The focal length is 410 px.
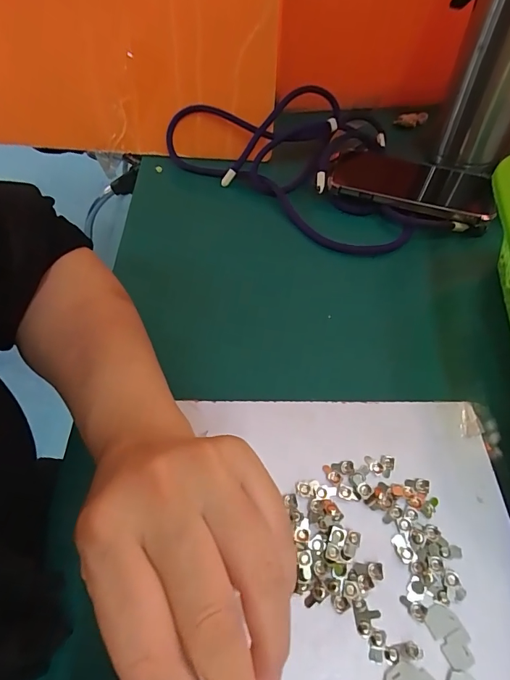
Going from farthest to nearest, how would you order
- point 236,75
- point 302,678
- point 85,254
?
point 236,75 → point 85,254 → point 302,678

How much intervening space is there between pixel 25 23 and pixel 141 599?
0.560 metres

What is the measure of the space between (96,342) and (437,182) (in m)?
0.425

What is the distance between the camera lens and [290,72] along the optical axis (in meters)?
0.867

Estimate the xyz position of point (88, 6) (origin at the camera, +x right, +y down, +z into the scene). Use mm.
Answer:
(-170, -340, 416)

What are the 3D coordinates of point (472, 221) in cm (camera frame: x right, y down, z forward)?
(21.1, -11.5, 39.5)

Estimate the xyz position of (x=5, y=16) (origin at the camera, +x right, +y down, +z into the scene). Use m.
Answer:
(-0.264, -0.343, 0.431)

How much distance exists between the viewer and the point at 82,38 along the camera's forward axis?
17.08 inches

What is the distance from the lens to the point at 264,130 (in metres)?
0.448

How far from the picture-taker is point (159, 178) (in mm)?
490

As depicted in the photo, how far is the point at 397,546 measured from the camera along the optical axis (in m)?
0.225

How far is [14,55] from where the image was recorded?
446 mm

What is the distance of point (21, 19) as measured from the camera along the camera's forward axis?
43.2cm

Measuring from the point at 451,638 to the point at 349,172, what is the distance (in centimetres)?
44.7

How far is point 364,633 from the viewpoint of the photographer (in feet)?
0.670

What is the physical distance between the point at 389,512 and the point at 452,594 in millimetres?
48

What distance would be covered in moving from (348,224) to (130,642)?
390mm

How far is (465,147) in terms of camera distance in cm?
44.3

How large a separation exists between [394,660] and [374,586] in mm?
31

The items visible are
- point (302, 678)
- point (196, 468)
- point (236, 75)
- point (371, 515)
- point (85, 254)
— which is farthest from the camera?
point (236, 75)

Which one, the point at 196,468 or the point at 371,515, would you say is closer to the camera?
the point at 196,468

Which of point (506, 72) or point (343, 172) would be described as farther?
point (343, 172)

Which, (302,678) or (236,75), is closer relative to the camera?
(302,678)
